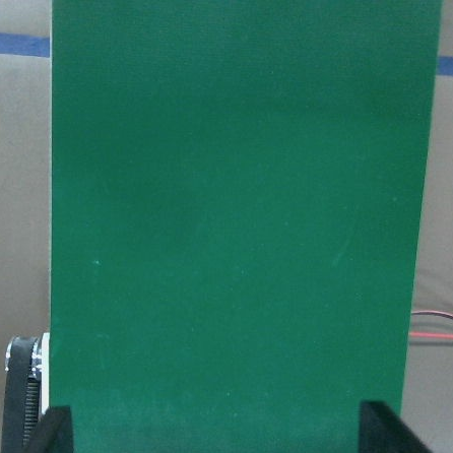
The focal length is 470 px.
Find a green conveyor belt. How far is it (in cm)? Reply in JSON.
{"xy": [240, 142], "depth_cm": 18.5}
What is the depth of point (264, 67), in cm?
18.2
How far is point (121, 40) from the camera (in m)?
0.179
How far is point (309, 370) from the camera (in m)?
0.198
